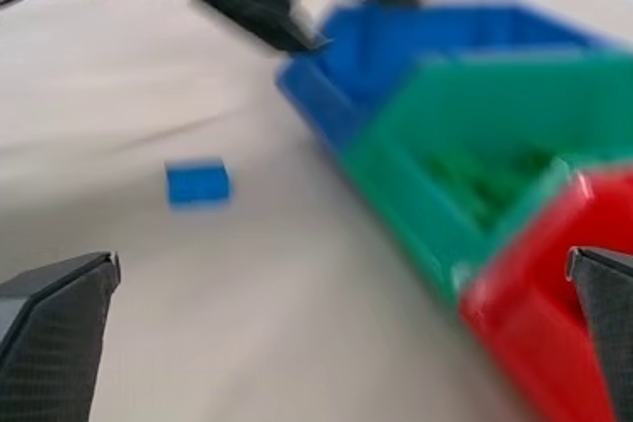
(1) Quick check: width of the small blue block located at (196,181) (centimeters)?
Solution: I'd estimate 3.2 centimeters.
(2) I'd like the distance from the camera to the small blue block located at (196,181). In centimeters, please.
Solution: Its depth is about 34.3 centimeters.
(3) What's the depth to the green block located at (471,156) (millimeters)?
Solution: Maybe 346 millimeters.
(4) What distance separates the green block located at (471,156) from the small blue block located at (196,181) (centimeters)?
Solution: Just about 14.3 centimeters.
